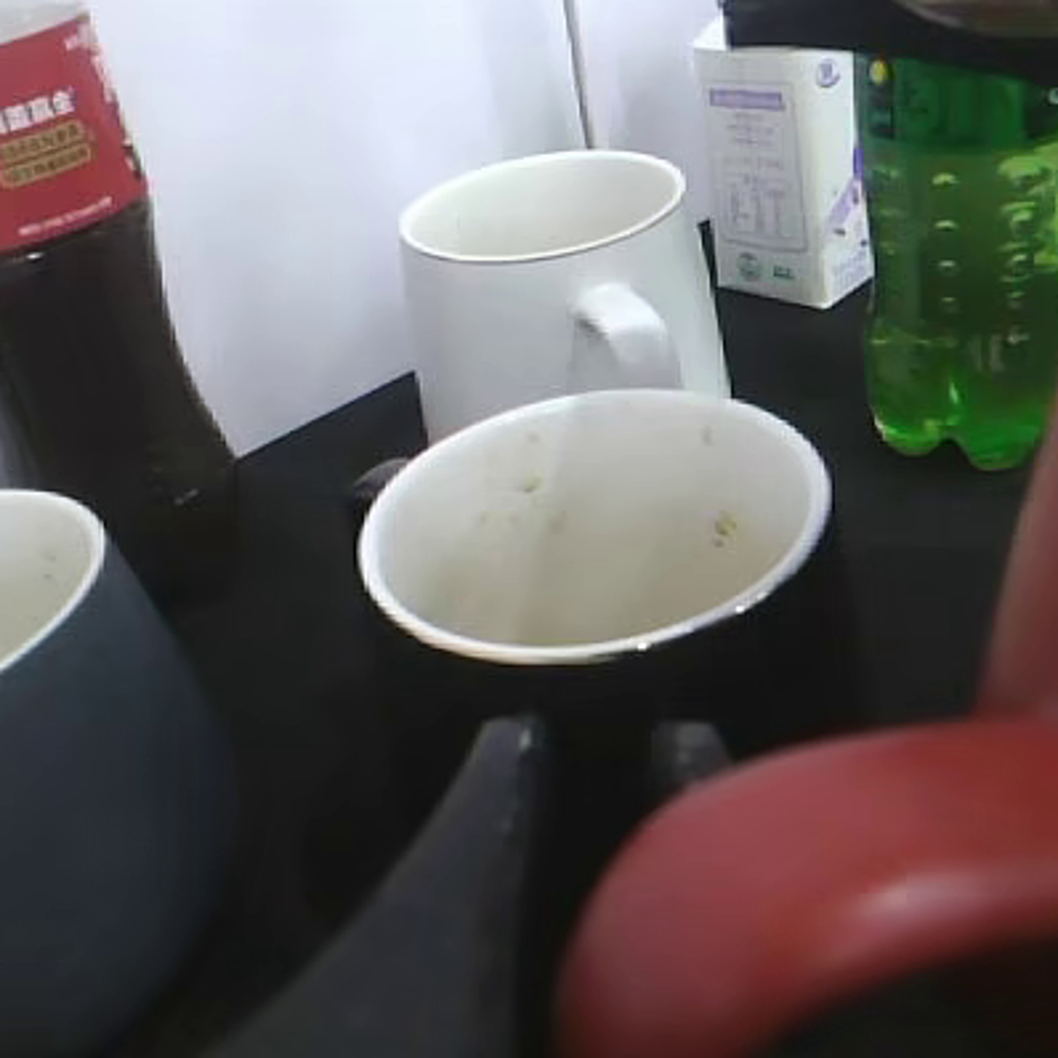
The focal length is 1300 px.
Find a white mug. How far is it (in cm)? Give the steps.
Location: (556, 272)
Edge pixels: (410, 310), (702, 264)
Span in pixels = √((702 − 410)² + (310 − 264)²) = 296 px
True span ≈ 7.8 cm
Depth = focal length × true span ÷ span in pixels = 1300 × 7.8 ÷ 296 = 34.3 cm
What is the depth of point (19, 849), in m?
0.21
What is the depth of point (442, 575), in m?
0.23
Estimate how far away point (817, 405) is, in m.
0.40
